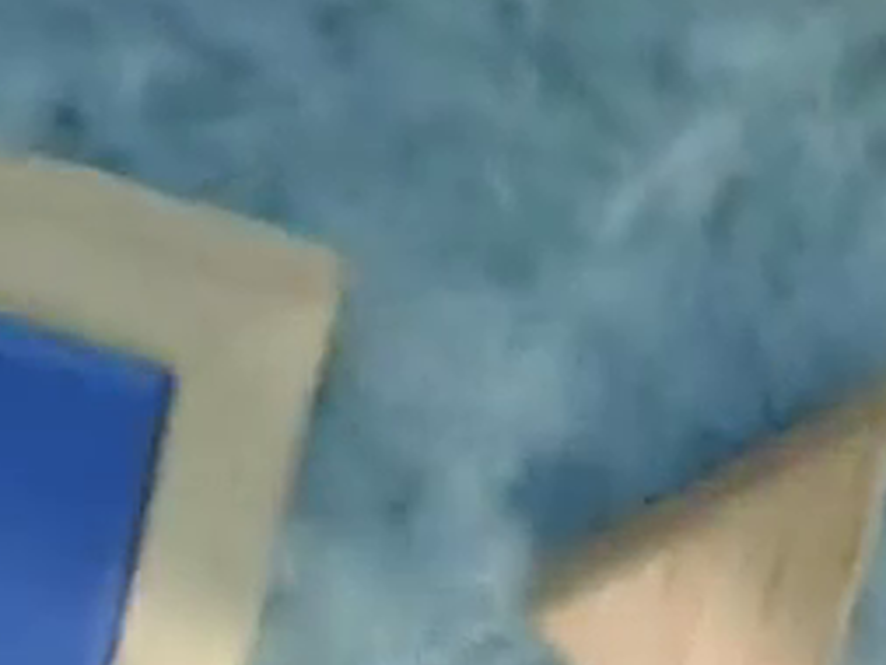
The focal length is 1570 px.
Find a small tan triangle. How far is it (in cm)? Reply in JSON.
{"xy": [702, 617], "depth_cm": 12.1}
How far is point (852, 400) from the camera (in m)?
0.122
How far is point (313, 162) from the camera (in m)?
0.116
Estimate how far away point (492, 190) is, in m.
0.117
